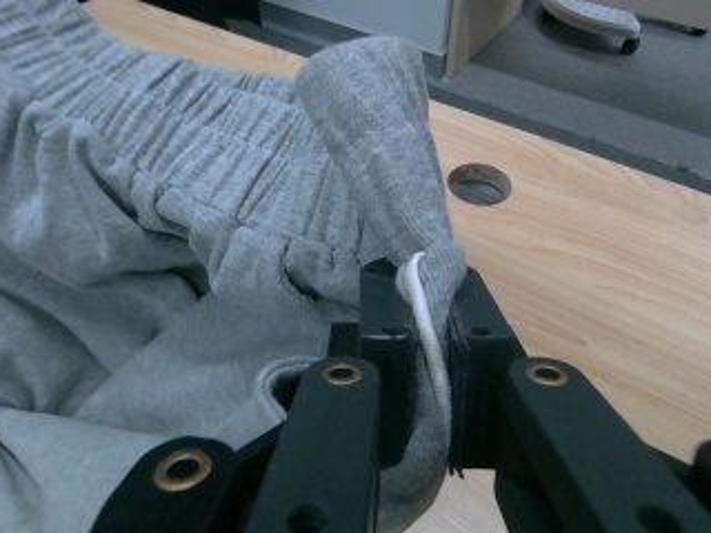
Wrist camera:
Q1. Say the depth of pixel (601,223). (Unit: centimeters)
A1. Looks like 34.3 centimeters.

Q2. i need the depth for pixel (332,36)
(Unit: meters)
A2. 1.738 meters from the camera.

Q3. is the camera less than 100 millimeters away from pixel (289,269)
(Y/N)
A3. N

